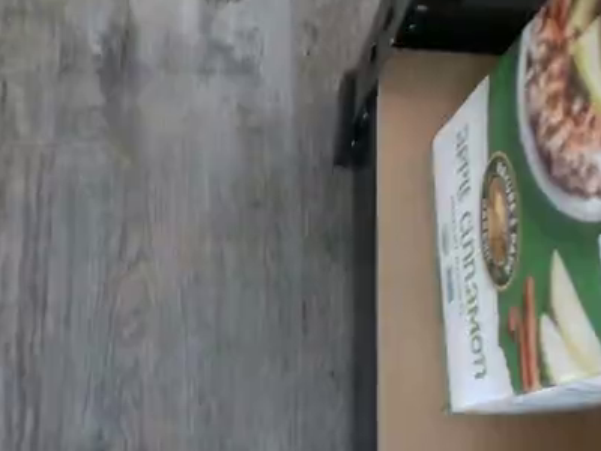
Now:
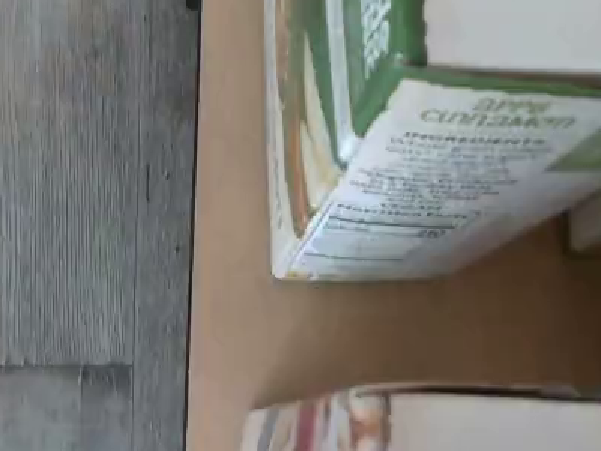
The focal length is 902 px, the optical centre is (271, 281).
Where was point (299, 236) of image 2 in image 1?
[518, 394]
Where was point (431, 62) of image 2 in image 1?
out of view
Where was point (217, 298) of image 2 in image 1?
[403, 429]
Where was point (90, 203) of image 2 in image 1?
[256, 335]
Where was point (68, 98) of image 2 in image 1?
[234, 244]
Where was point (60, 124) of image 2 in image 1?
[229, 266]
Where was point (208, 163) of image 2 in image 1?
[390, 314]
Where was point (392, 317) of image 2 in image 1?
[551, 446]
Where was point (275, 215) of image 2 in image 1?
[467, 363]
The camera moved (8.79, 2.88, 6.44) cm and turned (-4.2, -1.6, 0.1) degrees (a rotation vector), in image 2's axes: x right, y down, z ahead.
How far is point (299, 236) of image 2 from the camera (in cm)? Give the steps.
In image 1: (518, 394)
Lens distortion: small
With the camera's turn undone = (518, 394) rotated by (4.2, 1.6, -0.1) degrees = (544, 328)
Disparity in x = 544 - 299 = 245 px
Pixels from centre = 544 - 271 = 273 px
Depth = (focal length * move right - pixels from centre * move ahead) / disparity = (902 * 8.79 - 273 * 6.44) / 245 = (7928.58 - 1758.12) / 245 = 6170.46 / 245 = 25.2 cm
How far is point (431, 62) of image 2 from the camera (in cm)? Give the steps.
In image 1: out of view, so can't triangulate
Estimated depth ~ 13.3 cm
